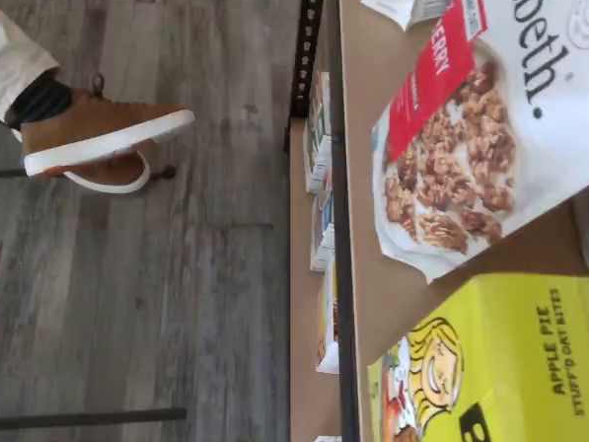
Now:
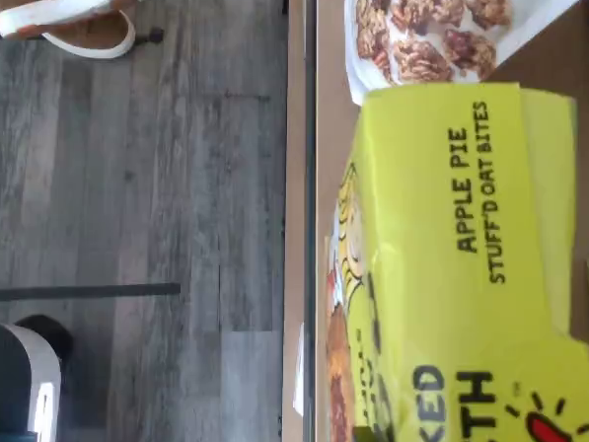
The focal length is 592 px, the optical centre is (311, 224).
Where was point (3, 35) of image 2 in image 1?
[30, 174]
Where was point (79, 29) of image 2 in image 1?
[99, 168]
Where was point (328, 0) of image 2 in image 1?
[357, 173]
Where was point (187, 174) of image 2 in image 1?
[195, 298]
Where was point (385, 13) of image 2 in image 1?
[411, 192]
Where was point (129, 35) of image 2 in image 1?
[145, 172]
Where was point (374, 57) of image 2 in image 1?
[401, 222]
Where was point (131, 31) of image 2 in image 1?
[147, 168]
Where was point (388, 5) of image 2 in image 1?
[414, 187]
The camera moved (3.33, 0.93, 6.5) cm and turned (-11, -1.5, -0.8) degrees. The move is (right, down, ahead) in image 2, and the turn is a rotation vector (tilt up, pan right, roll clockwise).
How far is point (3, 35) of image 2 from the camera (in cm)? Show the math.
In image 1: (30, 174)
Lens distortion: small
Corrected for the turn = (30, 174) rotated by (11, 1.5, 0.8) degrees = (41, 54)
Shift in x = 41 - 3 = 38 px
Pixels from centre = 41 - 311 = -270 px
Depth = (focal length × move right - pixels from centre × move ahead) / shift = (592 × 3.33 - (-270) × 6.5) / 38 = (1971.36 - (-1755)) / 38 = 3726.36 / 38 = 98.1 cm
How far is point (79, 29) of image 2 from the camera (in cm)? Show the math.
In image 1: (99, 168)
Lens distortion: small
Corrected for the turn = (99, 168) rotated by (11, 1.5, 0.8) degrees = (110, 48)
Shift in x = 110 - 79 = 31 px
Pixels from centre = 110 - 311 = -201 px
Depth = (focal length × move right - pixels from centre × move ahead) / shift = (592 × 3.33 - (-201) × 6.5) / 31 = (1971.36 - (-1306.5)) / 31 = 3277.86 / 31 = 105.7 cm
